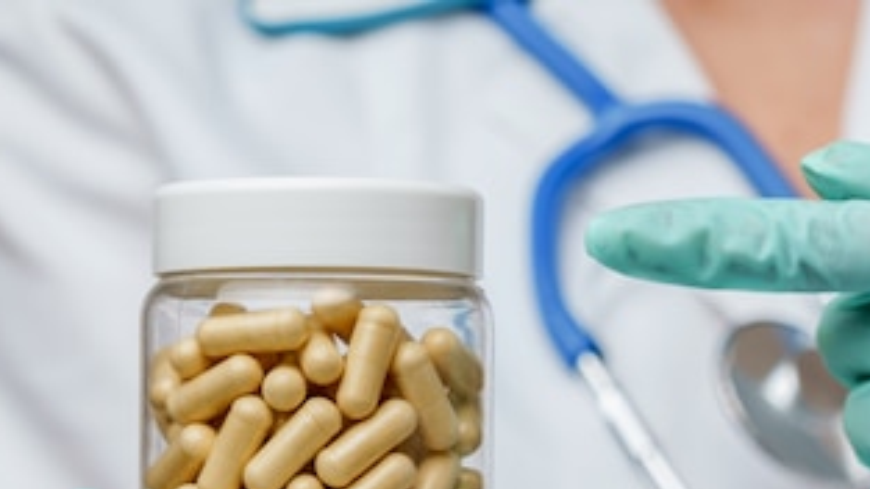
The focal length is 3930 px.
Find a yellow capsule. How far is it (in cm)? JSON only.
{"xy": [368, 359], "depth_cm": 75.1}
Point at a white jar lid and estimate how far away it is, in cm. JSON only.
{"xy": [318, 226], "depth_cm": 76.0}
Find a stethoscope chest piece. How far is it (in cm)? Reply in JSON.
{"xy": [788, 401], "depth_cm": 93.0}
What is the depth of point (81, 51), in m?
1.02
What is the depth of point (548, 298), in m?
0.95
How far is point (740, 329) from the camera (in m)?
0.94
